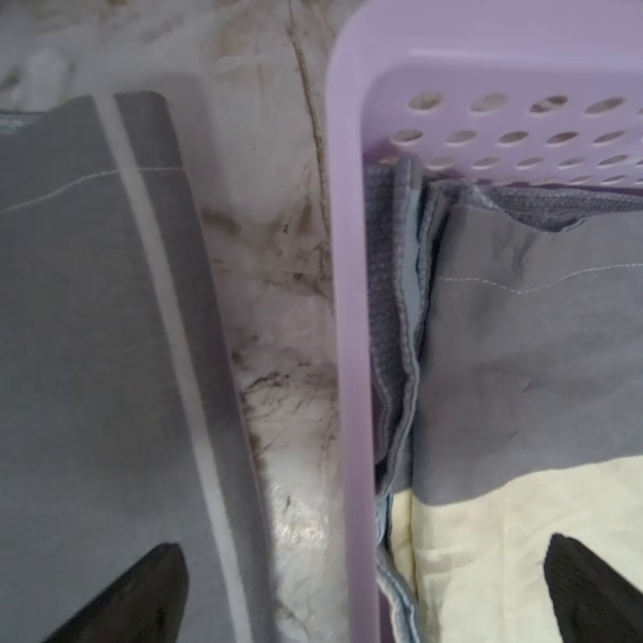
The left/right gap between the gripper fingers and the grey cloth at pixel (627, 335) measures 94 millimetres right.
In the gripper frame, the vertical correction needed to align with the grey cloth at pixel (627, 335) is 28 millimetres up.
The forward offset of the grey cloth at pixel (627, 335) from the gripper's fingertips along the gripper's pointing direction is 60 millimetres.
